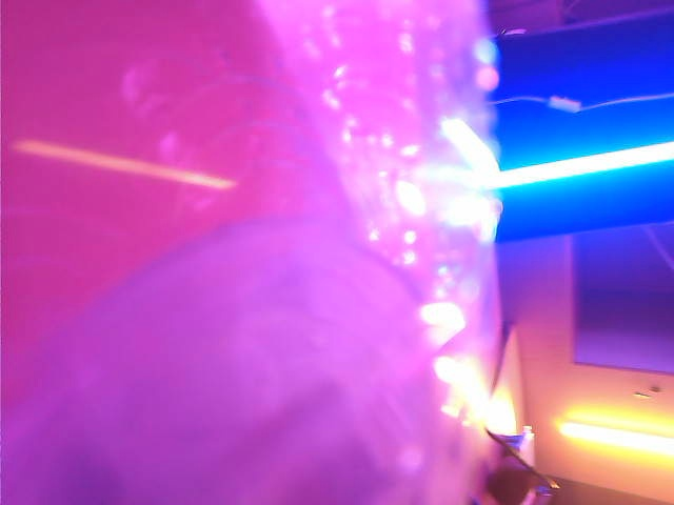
**Question:** Estimate the distance from the camera to the spot at [631, 72]. Give it in m.
**Answer:** 1.156

**Question:** How far does the camera sit from the spot at [619, 38]? Give it in m.
**Answer:** 1.129

**Question:** What's the z-distance of the spot at [542, 33] from the camera? Give it in m.
**Answer:** 1.150

**Question:** The spot at [647, 74] — depth? Give it in m.
**Answer:** 1.148

**Question:** how far is it the spot at [542, 33] to the spot at [647, 74]
Give it in m.
**Answer:** 0.269

